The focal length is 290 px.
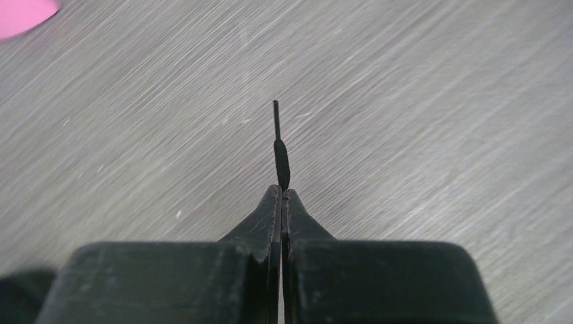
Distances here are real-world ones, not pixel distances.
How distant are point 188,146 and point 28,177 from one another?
0.169 metres

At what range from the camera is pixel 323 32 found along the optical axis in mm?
245

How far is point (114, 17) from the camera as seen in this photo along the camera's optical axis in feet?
0.955

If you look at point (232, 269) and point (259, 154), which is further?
point (259, 154)

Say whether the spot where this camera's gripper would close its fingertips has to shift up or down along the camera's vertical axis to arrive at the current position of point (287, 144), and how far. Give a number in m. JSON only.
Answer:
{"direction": "up", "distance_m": 0.031}

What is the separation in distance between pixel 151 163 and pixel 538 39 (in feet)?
1.050

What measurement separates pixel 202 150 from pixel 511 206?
0.771 feet

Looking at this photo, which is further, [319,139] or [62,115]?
[62,115]

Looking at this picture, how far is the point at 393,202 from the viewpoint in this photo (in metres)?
0.213

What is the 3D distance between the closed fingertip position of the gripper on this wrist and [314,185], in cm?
7.9

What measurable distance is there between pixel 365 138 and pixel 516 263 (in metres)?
0.129

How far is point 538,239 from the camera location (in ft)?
0.627

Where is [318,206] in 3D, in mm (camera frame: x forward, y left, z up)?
(222, -23, -33)

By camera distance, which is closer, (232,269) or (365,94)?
(232,269)

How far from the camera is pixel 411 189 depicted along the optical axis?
21.1cm

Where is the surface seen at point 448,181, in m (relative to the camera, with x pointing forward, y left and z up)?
(0.208, -0.114, -0.014)

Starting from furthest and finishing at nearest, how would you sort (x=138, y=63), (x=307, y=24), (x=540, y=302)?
(x=138, y=63)
(x=307, y=24)
(x=540, y=302)

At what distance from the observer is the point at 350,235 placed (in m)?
0.214

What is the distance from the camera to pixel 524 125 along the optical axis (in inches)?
8.03

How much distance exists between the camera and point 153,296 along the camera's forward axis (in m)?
0.031

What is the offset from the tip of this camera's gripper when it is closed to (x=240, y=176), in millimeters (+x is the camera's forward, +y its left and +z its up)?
(89, 36, 6)

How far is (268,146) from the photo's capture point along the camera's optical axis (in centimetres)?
23.8

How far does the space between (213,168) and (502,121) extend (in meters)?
0.221

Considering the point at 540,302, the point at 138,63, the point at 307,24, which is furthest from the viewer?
the point at 138,63

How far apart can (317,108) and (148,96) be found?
0.157 metres

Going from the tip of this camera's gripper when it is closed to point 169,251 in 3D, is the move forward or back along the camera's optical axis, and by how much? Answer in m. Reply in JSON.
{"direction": "back", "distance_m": 0.115}

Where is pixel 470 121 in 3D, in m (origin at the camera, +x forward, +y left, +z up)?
(0.211, -0.133, 0.030)
